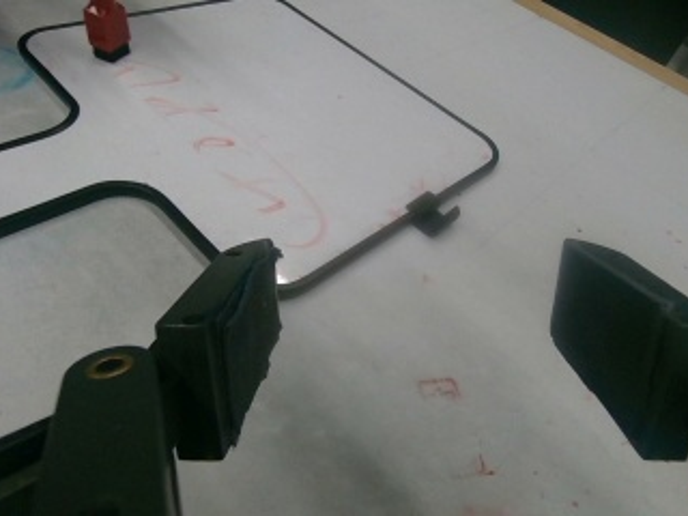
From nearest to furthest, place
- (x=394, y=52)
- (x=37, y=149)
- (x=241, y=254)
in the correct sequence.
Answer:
(x=241, y=254) < (x=37, y=149) < (x=394, y=52)

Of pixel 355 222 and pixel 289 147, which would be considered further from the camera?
pixel 289 147

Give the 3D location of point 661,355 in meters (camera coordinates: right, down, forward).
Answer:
(0.050, 0.015, 0.069)

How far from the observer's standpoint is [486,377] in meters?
0.161

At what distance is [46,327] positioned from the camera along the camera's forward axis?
14.9 centimetres

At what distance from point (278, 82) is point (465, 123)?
0.105m

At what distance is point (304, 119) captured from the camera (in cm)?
23.6

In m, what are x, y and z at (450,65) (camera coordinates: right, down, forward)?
(0.071, -0.127, 0.303)

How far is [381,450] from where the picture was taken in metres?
0.140

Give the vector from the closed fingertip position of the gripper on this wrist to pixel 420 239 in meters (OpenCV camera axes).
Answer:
(0.015, -0.014, 0.087)

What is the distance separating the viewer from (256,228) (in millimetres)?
186

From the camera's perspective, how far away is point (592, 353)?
0.088 m

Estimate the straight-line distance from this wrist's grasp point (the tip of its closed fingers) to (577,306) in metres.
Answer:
0.036

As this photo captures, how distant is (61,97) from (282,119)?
97 millimetres

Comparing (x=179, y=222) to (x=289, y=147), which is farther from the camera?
(x=289, y=147)

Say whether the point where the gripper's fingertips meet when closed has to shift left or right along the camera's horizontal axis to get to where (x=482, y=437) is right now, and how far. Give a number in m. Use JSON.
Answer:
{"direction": "right", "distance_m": 0.027}

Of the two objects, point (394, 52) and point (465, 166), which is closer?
point (465, 166)

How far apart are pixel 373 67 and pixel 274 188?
12.5 centimetres

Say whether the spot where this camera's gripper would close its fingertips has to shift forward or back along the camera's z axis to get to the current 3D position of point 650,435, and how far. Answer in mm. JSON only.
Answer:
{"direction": "back", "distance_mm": 38}

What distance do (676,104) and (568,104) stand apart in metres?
0.104

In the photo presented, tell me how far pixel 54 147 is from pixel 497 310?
0.619 feet

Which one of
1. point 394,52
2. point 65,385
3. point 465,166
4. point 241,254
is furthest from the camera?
point 394,52

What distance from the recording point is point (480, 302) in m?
0.182

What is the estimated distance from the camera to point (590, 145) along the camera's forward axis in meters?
0.273

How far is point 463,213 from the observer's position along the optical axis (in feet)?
0.699

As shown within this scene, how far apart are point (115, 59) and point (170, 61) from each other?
26 mm

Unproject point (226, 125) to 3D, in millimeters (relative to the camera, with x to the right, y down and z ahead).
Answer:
(-54, -62, 222)
